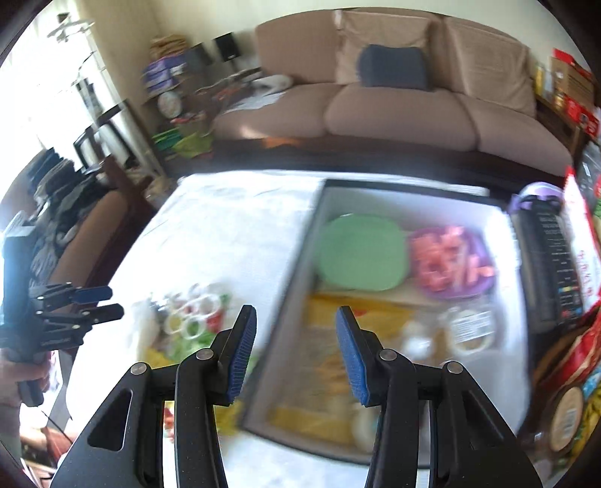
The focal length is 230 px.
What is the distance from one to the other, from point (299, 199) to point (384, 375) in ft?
1.487

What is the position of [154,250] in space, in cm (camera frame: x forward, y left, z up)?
(51.3, 35.8, -0.3)

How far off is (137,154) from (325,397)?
5.968 feet

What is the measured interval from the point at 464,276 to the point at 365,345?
10.78 inches

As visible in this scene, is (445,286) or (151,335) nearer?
(445,286)

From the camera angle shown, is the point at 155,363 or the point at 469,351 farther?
the point at 155,363

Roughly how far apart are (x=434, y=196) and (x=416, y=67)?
1.029m

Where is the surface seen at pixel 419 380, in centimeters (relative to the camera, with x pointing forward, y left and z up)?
(6.4, -4.4, -4.7)

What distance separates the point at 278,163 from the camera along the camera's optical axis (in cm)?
117.0

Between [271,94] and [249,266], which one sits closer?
[249,266]

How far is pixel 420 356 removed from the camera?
20.4cm

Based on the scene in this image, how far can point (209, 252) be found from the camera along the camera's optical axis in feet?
1.525

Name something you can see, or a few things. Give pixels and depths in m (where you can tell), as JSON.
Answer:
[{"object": "beige sofa", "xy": [394, 113], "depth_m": 0.743}, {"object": "black remote", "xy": [556, 259]}, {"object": "green plate", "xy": [361, 253], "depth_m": 0.328}]

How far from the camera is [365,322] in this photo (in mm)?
272

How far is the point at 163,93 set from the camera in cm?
126.3

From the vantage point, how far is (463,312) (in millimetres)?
226

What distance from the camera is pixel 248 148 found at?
1148mm

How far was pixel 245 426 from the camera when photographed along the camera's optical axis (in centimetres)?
16.2
